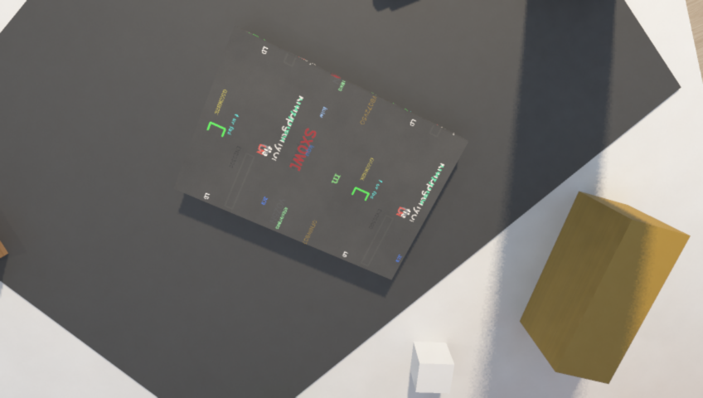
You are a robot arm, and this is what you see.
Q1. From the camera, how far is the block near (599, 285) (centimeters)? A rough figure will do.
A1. about 36 centimeters

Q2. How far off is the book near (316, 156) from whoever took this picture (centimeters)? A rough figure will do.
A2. about 37 centimeters

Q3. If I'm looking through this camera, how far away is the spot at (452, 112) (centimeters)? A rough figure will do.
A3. about 39 centimeters

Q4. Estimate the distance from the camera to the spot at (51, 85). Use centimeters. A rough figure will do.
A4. about 38 centimeters

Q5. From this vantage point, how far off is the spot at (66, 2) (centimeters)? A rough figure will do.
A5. about 36 centimeters

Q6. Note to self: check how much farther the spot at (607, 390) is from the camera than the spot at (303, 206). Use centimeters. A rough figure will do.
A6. about 11 centimeters

